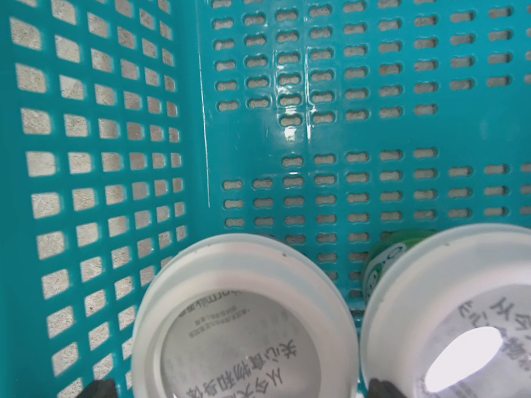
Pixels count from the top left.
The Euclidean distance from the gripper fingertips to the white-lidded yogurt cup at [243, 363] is 1.3 cm.
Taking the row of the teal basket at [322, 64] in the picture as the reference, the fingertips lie below it.
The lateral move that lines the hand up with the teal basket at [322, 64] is 3.6 cm to the right.
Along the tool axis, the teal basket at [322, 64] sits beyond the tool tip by 10.5 cm.
